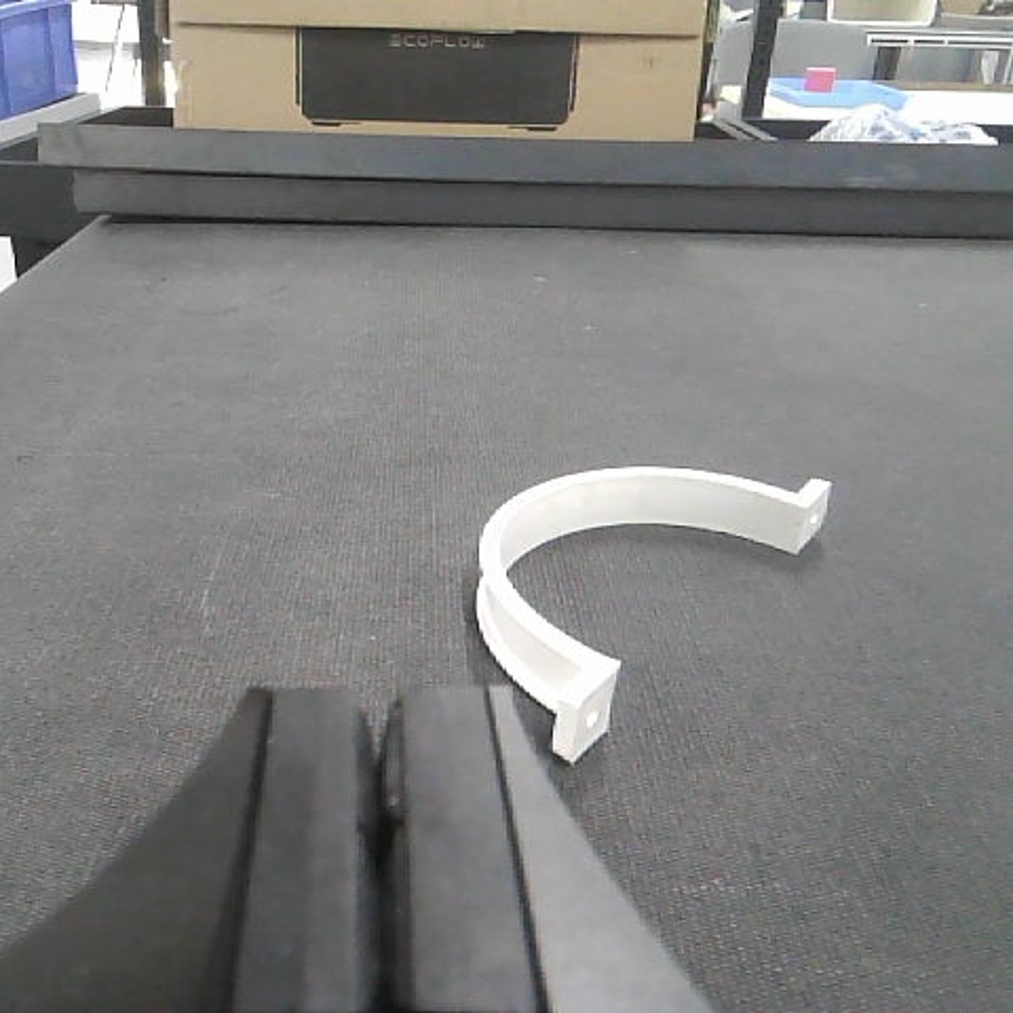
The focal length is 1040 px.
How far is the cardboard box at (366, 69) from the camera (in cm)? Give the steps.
Actual span ≈ 46.8 cm
Edges: (176, 69), (699, 69)
Span in pixels = 699 - 176 = 523 px
Depth = focal length · actual span / span in pixels = 1040 · 46.8 / 523 = 93.1 cm
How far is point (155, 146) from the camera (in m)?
0.942
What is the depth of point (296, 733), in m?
0.097
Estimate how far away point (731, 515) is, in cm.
43.8
